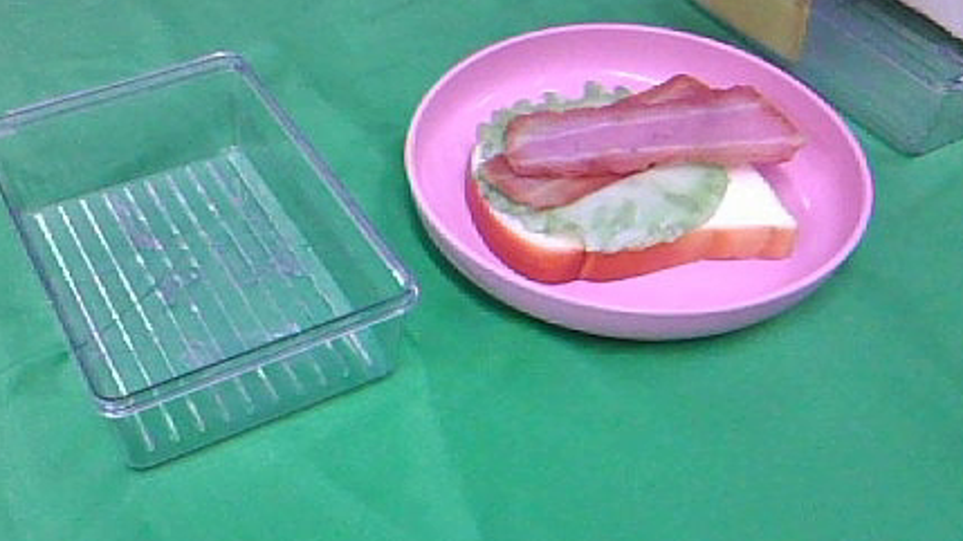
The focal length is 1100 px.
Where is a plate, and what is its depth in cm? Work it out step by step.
Position in the image: (827, 185)
Edges: (409, 180), (872, 180)
Size in pixels = 872 - 409 = 463 px
Physical size ≈ 20.7 cm
Depth = focal length · physical size / size in pixels = 1100 · 20.7 / 463 = 49.2 cm
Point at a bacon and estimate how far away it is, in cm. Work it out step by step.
Position in the image: (681, 117)
Edges: (506, 136), (782, 115)
Size in pixels = √((782 - 506)² + (136 - 115)²) = 277 px
Physical size ≈ 13.0 cm
Depth = focal length · physical size / size in pixels = 1100 · 13.0 / 277 = 51.6 cm
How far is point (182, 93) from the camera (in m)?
0.54
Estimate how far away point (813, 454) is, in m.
0.44
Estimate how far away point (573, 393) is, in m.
0.46
